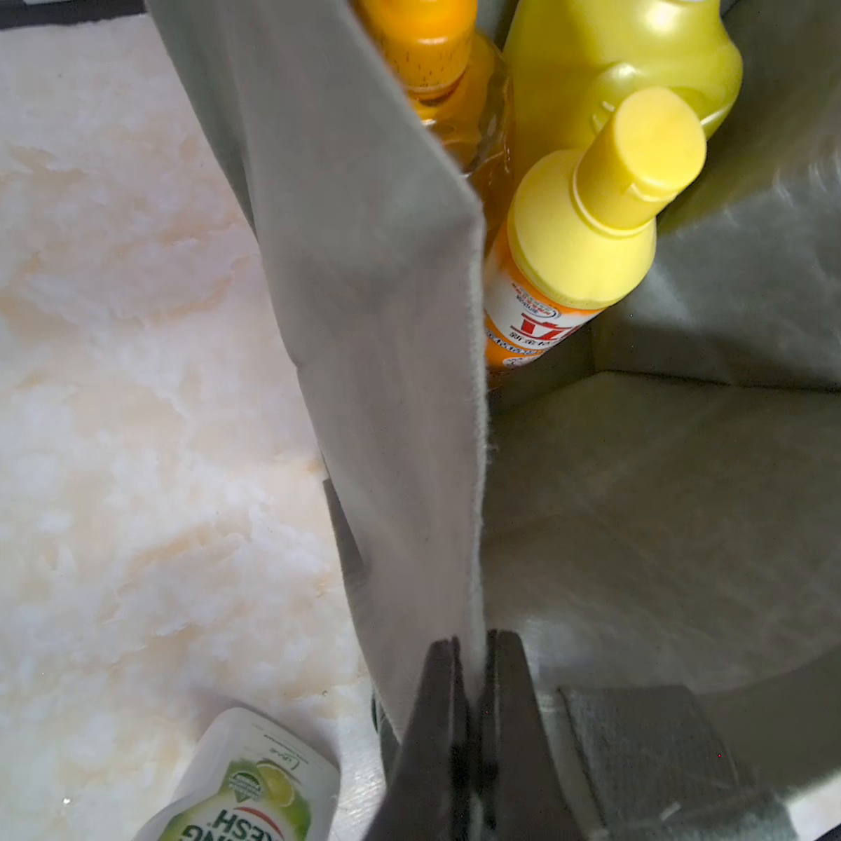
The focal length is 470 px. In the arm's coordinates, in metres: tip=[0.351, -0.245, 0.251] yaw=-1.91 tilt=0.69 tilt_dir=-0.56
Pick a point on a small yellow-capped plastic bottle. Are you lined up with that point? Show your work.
Small yellow-capped plastic bottle: pixel (573, 249)
Where the gripper would land if lowered straight down: (404, 553)
Error right in the picture ~ 0.042 m
Error up in the picture ~ 0.105 m
Picture right, in the arm's axes = (cos(yaw), sin(yaw)) = (cos(-1.91), sin(-1.91)) = (-0.333, -0.943)
Picture up, in the arm's axes = (-sin(yaw), cos(yaw)) = (0.943, -0.333)
Move = error right * picture right + error up * picture up = 0.042 * (-0.333, -0.943) + 0.105 * (0.943, -0.333) = (0.085, -0.075) m
Target = tip + move = (0.351, -0.245) + (0.085, -0.075) = (0.436, -0.320) m
Distance to move = sqrt(0.085**2 + (-0.075)**2) = 0.113 m
Lined up (within 0.02 m)? 0.113 >= 0.02, so no
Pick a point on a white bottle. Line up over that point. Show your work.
White bottle: pixel (256, 786)
Where the gripper would land if lowered straight down: (404, 553)
Error right in the picture ~ -0.075 m
Error up in the picture ~ -0.099 m
Picture right, in the arm's axes = (cos(yaw), sin(yaw)) = (cos(-1.91), sin(-1.91)) = (-0.333, -0.943)
Picture up, in the arm's axes = (-sin(yaw), cos(yaw)) = (0.943, -0.333)
Move = error right * picture right + error up * picture up = -0.075 * (-0.333, -0.943) + (-0.099) * (0.943, -0.333) = (-0.068, 0.104) m
Target = tip + move = (0.351, -0.245) + (-0.068, 0.104) = (0.283, -0.141) m
Distance to move = sqrt((-0.068)**2 + 0.104**2) = 0.124 m
Already lined up (within 0.02 m)? 0.124 >= 0.02, so no
